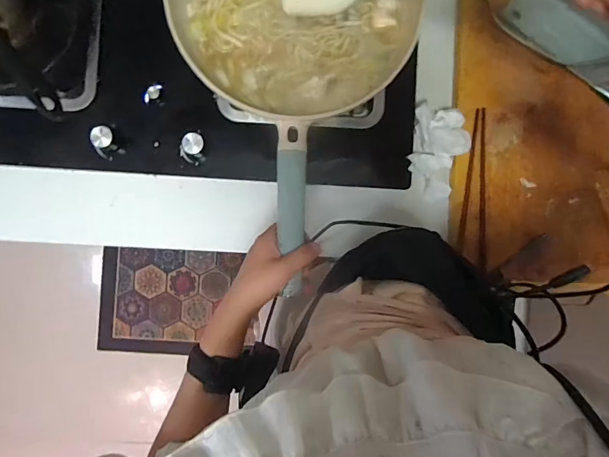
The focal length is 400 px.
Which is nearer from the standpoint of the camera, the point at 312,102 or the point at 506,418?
the point at 506,418

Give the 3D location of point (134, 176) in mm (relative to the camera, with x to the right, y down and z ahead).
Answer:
(-263, -80, 613)

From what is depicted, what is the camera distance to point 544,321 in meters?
0.65

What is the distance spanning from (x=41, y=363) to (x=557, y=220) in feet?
6.74

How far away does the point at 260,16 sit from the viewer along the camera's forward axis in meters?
0.51

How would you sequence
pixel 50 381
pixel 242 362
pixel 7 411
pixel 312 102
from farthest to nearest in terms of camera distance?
pixel 50 381 > pixel 7 411 > pixel 312 102 > pixel 242 362

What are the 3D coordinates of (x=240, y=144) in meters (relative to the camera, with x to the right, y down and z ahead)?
(-0.102, -0.133, 0.629)

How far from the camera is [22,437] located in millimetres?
1702

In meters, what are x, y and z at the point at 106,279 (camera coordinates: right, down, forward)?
(-0.676, 0.173, 1.355)

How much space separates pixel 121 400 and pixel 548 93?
7.361 feet

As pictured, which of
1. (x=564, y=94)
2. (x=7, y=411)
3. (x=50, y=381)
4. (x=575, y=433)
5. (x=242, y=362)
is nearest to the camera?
(x=575, y=433)

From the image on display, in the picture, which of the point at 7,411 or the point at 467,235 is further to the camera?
the point at 7,411

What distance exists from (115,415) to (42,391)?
388 mm

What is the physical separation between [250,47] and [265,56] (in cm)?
2.3

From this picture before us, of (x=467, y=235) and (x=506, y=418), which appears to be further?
(x=467, y=235)

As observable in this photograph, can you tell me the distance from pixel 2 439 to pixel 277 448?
2.00 metres

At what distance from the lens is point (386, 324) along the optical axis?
1.382 feet

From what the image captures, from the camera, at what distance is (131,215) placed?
0.60 metres

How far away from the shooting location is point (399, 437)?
0.24 metres

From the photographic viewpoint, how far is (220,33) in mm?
507

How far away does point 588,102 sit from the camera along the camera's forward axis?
597 mm

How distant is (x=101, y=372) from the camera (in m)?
2.00

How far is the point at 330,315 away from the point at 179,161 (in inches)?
13.42
